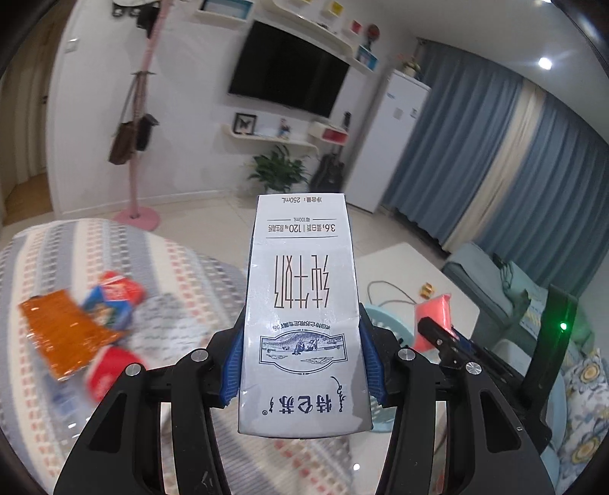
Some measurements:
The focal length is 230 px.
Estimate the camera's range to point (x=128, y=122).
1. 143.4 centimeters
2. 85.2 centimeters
2
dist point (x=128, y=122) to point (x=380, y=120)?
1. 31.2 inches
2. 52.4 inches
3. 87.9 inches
3
